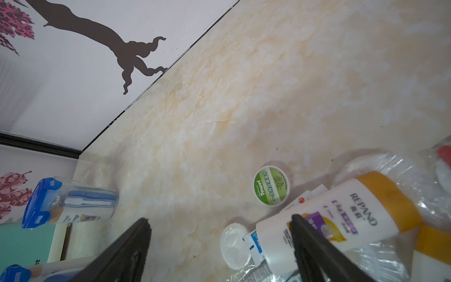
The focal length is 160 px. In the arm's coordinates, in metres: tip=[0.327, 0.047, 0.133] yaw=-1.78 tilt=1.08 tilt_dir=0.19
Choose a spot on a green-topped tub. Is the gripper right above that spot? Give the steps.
Green-topped tub: pixel (271, 185)
Going straight down, the gripper lands at: (271, 225)
Gap right in the picture ≈ -0.006 m
Gap up in the picture ≈ 0.043 m
Picture right, in the arm's axes = (cos(yaw), sin(yaw)) = (cos(-1.78), sin(-1.78)) = (-0.208, -0.978)
Picture up, in the arm's axes = (-sin(yaw), cos(yaw)) = (0.978, -0.208)
Move = gap right × picture right + gap up × picture up = -0.006 × (-0.208, -0.978) + 0.043 × (0.978, -0.208) = (0.043, -0.003) m
Goal = tip + move = (0.327, 0.047) + (0.043, -0.003) = (0.370, 0.044) m
Distance to move = √(0.043² + (-0.003)²) = 0.043 m
Lined up (within 0.02 m)? 0.043 ≥ 0.02, so no
